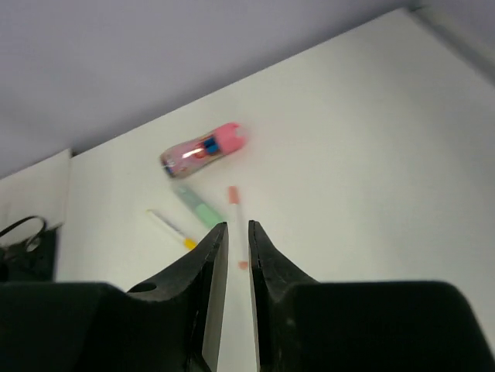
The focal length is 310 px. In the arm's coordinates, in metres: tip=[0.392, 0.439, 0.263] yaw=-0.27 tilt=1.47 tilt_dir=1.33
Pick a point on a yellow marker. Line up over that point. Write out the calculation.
Yellow marker: pixel (153, 213)
Going straight down, the gripper lands at: (299, 318)
Error right in the picture ≈ -0.206 m
Error up in the picture ≈ 0.160 m
Picture right, in the arm's axes = (cos(yaw), sin(yaw)) = (cos(-0.27), sin(-0.27)) = (0.964, -0.267)
Picture up, in the arm's axes = (-sin(yaw), cos(yaw)) = (0.267, 0.964)
Move = error right * picture right + error up * picture up = -0.206 * (0.964, -0.267) + 0.160 * (0.267, 0.964) = (-0.156, 0.209) m
Target = tip + move = (0.392, 0.439) + (-0.156, 0.209) = (0.236, 0.648) m
Distance to move = sqrt((-0.156)^2 + 0.209^2) = 0.261 m
Already lined up (within 0.02 m)? 0.261 >= 0.02, so no
